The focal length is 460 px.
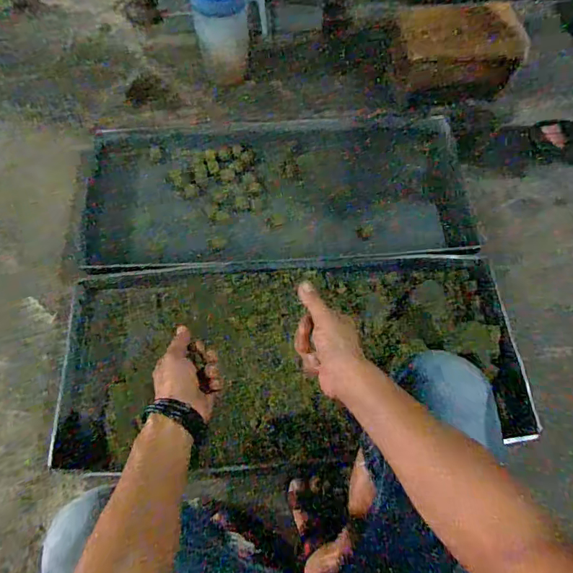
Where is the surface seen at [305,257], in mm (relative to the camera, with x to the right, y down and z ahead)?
(39, -58, 936)

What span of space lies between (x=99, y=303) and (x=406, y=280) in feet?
1.93

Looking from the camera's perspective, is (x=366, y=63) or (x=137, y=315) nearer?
(x=137, y=315)

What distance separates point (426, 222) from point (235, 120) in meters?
0.51

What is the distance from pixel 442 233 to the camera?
3.088 ft

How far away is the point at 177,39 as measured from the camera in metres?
1.23

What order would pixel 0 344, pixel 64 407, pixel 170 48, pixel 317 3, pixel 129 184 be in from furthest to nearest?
pixel 317 3, pixel 170 48, pixel 129 184, pixel 0 344, pixel 64 407

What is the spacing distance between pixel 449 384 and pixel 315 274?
43.7 centimetres

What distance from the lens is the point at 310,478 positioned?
744mm

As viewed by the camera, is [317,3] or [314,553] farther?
[317,3]

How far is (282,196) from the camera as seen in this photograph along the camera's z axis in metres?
1.01

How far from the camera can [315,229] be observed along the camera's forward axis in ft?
3.18

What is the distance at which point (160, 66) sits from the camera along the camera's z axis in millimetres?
1217

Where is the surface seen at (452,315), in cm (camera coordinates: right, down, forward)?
(31.9, 5.6, 88.0)

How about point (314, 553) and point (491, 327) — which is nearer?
point (314, 553)

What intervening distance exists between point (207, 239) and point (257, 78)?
1.498 ft

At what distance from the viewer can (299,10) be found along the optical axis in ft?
4.47

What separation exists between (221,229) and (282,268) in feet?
0.54

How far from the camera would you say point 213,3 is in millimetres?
1029

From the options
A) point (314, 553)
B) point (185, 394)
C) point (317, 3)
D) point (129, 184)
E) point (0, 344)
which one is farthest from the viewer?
point (317, 3)

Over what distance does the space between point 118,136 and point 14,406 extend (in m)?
0.63

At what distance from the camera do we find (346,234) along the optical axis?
958 millimetres

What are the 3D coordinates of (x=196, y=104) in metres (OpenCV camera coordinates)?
(-0.218, -0.443, 1.111)
